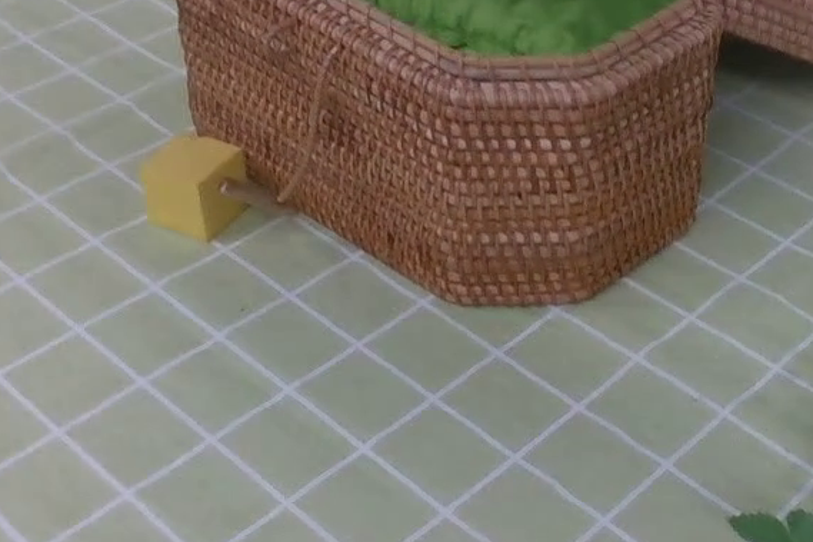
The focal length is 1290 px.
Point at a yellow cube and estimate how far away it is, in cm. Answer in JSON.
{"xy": [199, 163], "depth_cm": 59.5}
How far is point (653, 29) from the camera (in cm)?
53.3
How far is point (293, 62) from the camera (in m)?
0.554
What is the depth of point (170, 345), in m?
0.559
